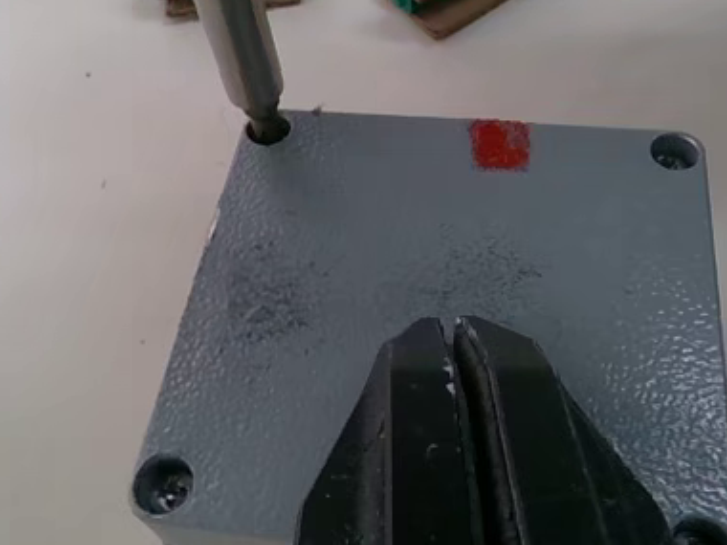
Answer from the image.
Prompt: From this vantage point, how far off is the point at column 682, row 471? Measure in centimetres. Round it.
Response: 8 centimetres

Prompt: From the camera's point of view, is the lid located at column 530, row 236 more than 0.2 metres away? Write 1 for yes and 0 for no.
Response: 0

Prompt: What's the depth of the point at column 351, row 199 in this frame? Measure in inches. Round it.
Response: 4 inches

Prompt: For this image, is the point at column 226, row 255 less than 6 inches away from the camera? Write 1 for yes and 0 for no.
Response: 1

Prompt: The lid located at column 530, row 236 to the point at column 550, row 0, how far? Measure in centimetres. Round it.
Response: 13 centimetres

